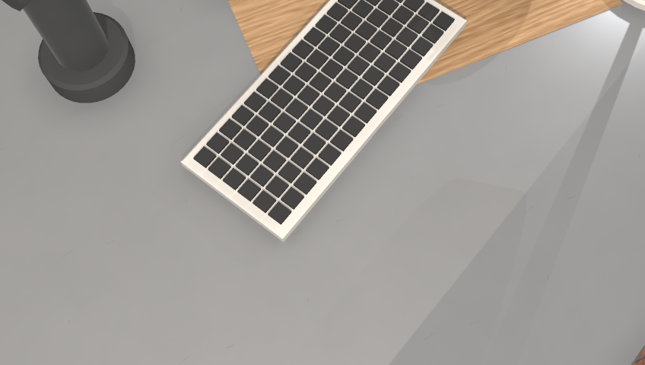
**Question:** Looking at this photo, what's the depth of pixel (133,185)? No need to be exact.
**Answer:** 80cm.

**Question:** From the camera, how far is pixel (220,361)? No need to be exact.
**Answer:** 73cm.

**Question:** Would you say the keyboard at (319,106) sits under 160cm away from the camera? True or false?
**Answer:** True.

